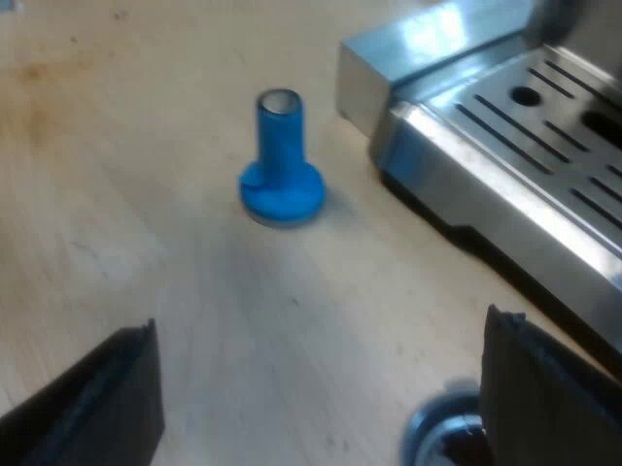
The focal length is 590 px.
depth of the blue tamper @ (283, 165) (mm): 320
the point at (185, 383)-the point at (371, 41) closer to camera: point at (185, 383)
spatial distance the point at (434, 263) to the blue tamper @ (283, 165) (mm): 100
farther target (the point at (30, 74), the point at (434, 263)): point at (30, 74)
